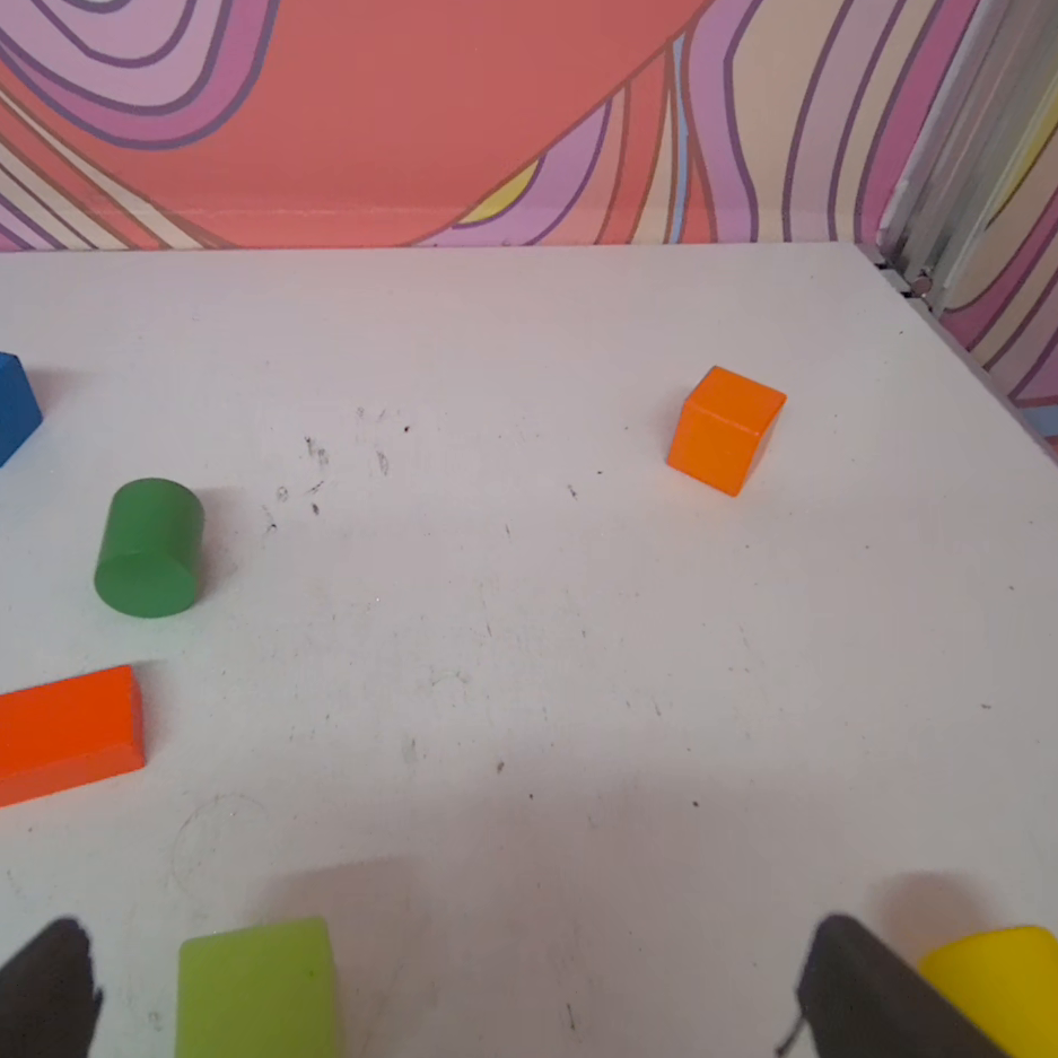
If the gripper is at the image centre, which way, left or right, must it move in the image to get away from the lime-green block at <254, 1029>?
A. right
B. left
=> A.
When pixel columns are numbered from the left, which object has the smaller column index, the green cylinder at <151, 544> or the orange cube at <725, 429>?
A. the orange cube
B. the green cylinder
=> B.
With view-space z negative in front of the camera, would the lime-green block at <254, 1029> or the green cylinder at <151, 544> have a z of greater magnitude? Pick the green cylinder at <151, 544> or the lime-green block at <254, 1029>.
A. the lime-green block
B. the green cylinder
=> B.
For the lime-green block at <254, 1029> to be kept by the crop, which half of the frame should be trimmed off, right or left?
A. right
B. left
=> A.
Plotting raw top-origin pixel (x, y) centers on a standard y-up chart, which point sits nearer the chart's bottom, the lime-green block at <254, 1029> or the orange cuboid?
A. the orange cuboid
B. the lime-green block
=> A.
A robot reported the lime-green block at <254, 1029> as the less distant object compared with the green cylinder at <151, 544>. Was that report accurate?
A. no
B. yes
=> B.
